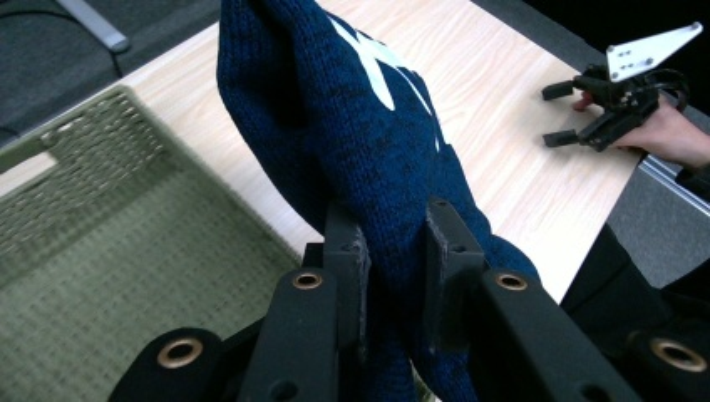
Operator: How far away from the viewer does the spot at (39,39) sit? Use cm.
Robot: 132.3
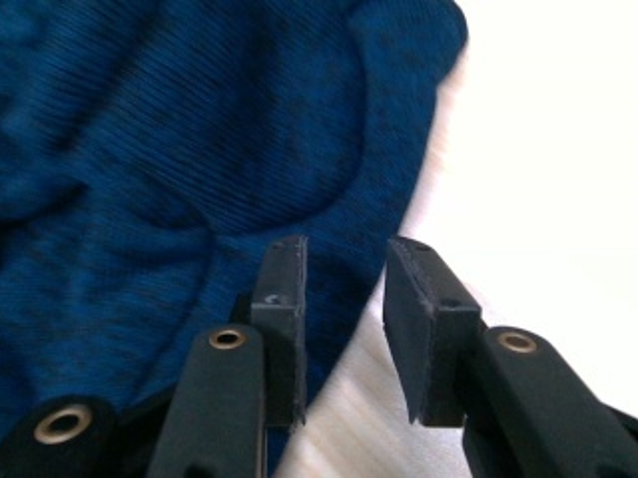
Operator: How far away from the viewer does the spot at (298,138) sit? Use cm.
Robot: 14.4
